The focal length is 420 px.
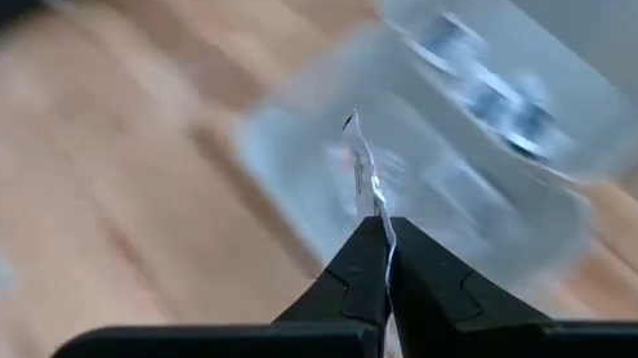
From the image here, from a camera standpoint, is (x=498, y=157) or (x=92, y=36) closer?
(x=498, y=157)

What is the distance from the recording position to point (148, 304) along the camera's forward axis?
33.8 cm

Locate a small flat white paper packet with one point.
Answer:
(366, 168)

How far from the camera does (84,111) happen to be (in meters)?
0.399

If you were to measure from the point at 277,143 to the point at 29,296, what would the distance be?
0.790ft

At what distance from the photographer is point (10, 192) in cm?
38.6

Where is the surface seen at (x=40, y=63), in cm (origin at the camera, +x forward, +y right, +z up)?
(42.2, -27.2, 11.3)

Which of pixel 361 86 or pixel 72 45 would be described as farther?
pixel 72 45

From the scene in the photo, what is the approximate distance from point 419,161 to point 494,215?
0.070 metres

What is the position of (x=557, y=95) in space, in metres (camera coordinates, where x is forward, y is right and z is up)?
(0.327, 0.197, 0.069)

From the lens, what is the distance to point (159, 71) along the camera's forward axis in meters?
0.398

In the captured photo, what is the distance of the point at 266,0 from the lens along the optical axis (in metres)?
0.402

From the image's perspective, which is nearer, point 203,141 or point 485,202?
point 485,202

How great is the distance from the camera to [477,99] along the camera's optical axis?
32.7cm

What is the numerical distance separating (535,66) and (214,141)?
0.928 ft

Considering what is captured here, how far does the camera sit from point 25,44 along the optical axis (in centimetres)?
43.2

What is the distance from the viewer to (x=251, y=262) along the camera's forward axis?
0.335 meters

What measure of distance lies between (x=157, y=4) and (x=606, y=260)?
45.8 cm
